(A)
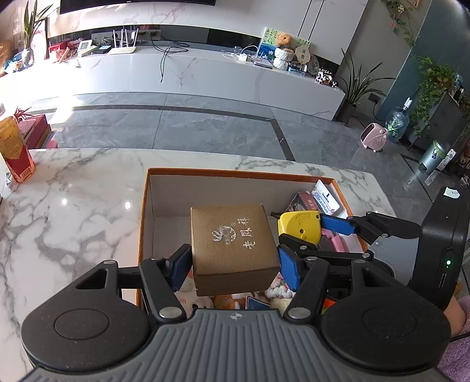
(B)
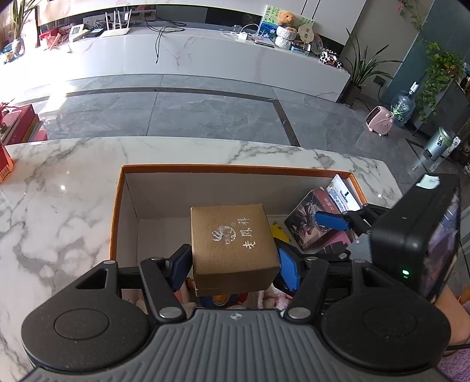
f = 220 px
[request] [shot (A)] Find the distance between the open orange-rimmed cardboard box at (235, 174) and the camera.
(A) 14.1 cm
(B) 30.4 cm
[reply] (B) 30.4 cm
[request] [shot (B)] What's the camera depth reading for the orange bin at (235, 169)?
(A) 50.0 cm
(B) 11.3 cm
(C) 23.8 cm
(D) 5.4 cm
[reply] (C) 23.8 cm
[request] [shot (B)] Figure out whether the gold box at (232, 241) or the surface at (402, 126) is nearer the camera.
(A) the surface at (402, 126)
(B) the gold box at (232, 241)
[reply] (B) the gold box at (232, 241)
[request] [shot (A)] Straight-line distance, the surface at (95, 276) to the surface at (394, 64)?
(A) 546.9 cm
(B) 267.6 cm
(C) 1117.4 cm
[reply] (B) 267.6 cm
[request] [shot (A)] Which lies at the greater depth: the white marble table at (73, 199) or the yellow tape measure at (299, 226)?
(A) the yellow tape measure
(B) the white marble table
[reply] (B) the white marble table
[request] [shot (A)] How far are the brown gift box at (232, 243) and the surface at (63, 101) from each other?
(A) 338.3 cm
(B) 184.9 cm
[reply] (B) 184.9 cm
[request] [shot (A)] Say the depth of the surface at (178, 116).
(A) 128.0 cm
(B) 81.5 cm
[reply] (A) 128.0 cm
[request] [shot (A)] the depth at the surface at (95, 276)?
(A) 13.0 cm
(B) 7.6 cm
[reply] (B) 7.6 cm
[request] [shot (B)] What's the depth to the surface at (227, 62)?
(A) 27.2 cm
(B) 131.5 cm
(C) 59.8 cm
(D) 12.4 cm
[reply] (B) 131.5 cm
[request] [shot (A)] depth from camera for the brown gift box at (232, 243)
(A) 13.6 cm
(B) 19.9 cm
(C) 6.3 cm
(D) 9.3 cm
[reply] (A) 13.6 cm
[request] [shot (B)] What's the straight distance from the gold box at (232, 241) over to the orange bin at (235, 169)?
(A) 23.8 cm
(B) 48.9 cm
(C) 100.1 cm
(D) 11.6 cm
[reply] (D) 11.6 cm
